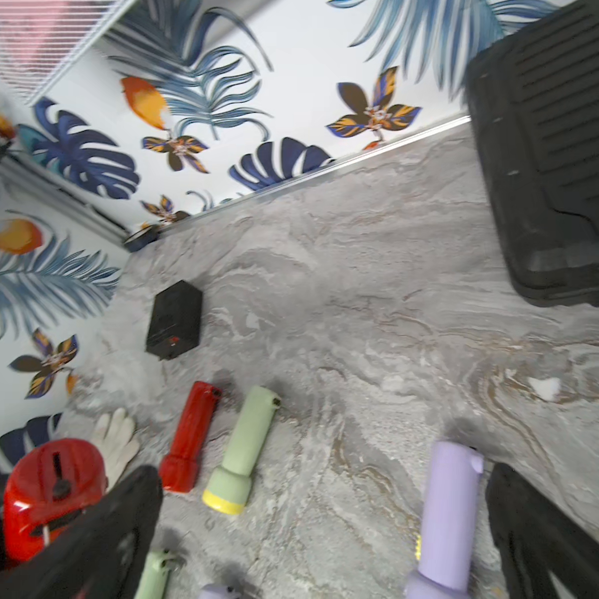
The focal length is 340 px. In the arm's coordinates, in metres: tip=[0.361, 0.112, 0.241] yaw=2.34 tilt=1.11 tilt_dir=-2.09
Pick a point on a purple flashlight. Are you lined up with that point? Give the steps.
Purple flashlight: at (438, 579)
Spot straight below the gripper: (464, 511)
Gap right in the image ~ -0.025 m
Gap up in the image ~ -0.037 m
Image right, in the arm's axes = (cos(yaw), sin(yaw)) = (cos(2.34), sin(2.34)) = (-0.696, 0.718)
Image up, in the arm's axes = (-sin(yaw), cos(yaw)) = (-0.718, -0.696)
Move = gap right * image right + gap up * image up = -0.025 * (-0.696, 0.718) + (-0.037) * (-0.718, -0.696) = (0.044, 0.008) m
Target = tip + move = (0.361, 0.112) + (0.044, 0.008) = (0.405, 0.120) m
Distance to move = sqrt(0.044**2 + 0.008**2) = 0.045 m
Lined up (within 0.02 m)? 0.045 >= 0.02, so no
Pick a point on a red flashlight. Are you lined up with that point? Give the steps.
Red flashlight: at (178, 466)
Spot straight below the gripper: (464, 511)
Gap right in the image ~ -0.318 m
Gap up in the image ~ 0.045 m
Image right, in the arm's axes = (cos(yaw), sin(yaw)) = (cos(2.34), sin(2.34)) = (-0.696, 0.718)
Image up, in the arm's axes = (-sin(yaw), cos(yaw)) = (-0.718, -0.696)
Move = gap right * image right + gap up * image up = -0.318 * (-0.696, 0.718) + 0.045 * (-0.718, -0.696) = (0.189, -0.260) m
Target = tip + move = (0.361, 0.112) + (0.189, -0.260) = (0.550, -0.148) m
Distance to move = sqrt(0.189**2 + (-0.260)**2) = 0.321 m
Lined up (within 0.02 m)? 0.321 >= 0.02, so no
